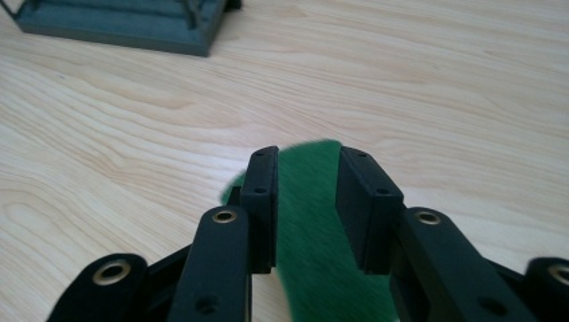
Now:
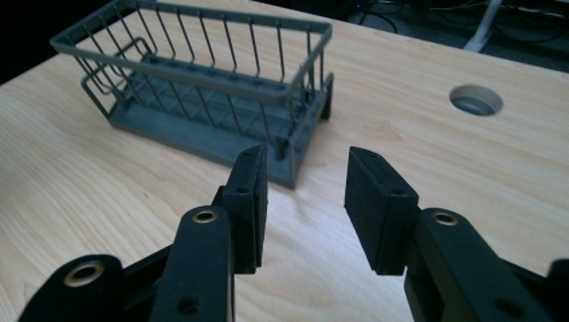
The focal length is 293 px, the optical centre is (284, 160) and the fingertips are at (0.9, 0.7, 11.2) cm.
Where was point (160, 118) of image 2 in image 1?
[71, 13]
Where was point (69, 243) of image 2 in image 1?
out of view
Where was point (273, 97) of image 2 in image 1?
out of view
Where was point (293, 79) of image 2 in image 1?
out of view
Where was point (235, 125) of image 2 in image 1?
[146, 7]
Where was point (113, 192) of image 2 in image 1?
[26, 79]
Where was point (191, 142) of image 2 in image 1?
[105, 28]
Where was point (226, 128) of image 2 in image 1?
[138, 11]
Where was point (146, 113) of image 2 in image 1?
[57, 10]
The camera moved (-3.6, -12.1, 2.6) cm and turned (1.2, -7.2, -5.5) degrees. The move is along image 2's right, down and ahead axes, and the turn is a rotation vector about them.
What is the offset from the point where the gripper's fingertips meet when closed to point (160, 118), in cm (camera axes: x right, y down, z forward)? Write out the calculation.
In image 1: (71, 13)
Lens distortion: small
With the camera's turn undone = (71, 13) rotated by (-1.2, 7.2, 5.5) degrees = (138, 15)
Disparity in y = 15 - 118 = -103 px
Pixels from centre = 15 - 160 = -145 px
Depth = (focal length * move down - pixels from centre * move ahead) / disparity = (293 * (-12.1) - (-145) * 2.6) / (-103) = (-3545.3 - (-377)) / (-103) = -3168.3 / (-103) = 30.8 cm
Right of the camera = (x - centre x) * depth / focal length = (160 - 284) * 30.8 / 293 = -13.0 cm
Down from the camera = (y - centre y) * depth / focal length = (118 - 160) * 30.8 / 293 = -4.4 cm
From the fingertips = (right, down, depth) - fingertips = (-13.0, -4.4, 30.8) - (0.9, 0.7, 11.2) = (-13.9, -5.1, 19.6) cm
If I closed now, would that point be between the fingertips? no
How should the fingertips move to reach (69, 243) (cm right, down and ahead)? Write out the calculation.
In image 1: out of view, so can't triangulate
Depth by eye: about 24.4 cm
Right of the camera: about -18.1 cm
Down from the camera: about 7.0 cm
From the fingertips = (right, down, depth) - fingertips = (-18.1, 7.0, 24.4) - (0.9, 0.7, 11.2) = (-19.0, 6.3, 13.2) cm
If I closed now, would that point be between the fingertips? no
